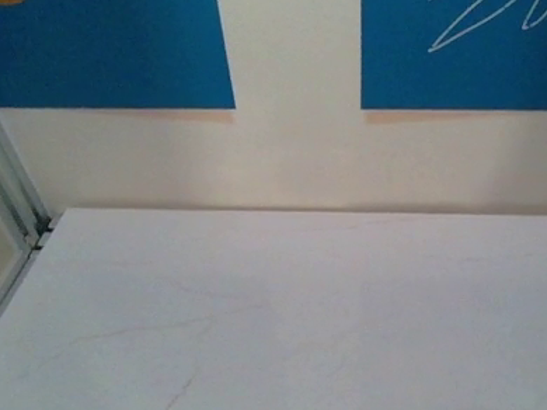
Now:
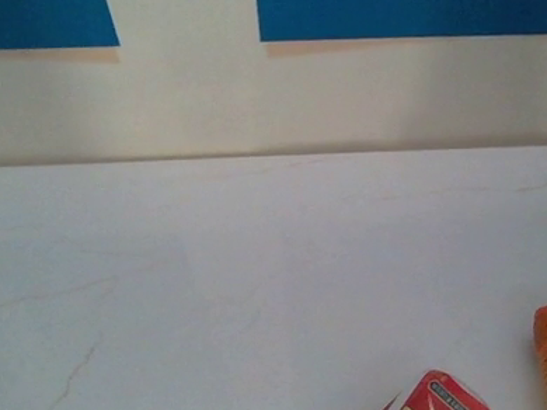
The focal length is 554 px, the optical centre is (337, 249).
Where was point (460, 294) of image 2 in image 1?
[540, 358]
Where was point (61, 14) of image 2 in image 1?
[189, 80]
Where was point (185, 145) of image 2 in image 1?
[283, 198]
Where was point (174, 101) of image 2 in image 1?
[277, 159]
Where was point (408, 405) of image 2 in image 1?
out of view
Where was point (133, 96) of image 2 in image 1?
[242, 152]
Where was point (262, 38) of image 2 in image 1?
[363, 106]
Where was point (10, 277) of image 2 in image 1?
[122, 308]
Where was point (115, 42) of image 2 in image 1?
[232, 106]
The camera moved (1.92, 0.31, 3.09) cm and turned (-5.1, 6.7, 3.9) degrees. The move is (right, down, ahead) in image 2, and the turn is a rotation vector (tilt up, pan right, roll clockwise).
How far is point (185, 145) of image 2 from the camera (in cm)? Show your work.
Same point in image 1: (283, 198)
Lens distortion: small
With the camera's turn undone = (283, 198) rotated by (5.1, -6.7, -3.9) degrees = (210, 152)
Parallax in x = 210 - 185 = 25 px
Pixels from centre = 210 - 337 = -127 px
Depth = (focal length · move right - pixels from centre · move ahead) / parallax = (554 · 1.92 - (-127) · 3.09) / 25 = (1063.68 - (-392.43)) / 25 = 1456.11 / 25 = 58.2 cm
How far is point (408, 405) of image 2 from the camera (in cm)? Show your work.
Same point in image 1: out of view, so can't triangulate
Depth ≈ 34.2 cm
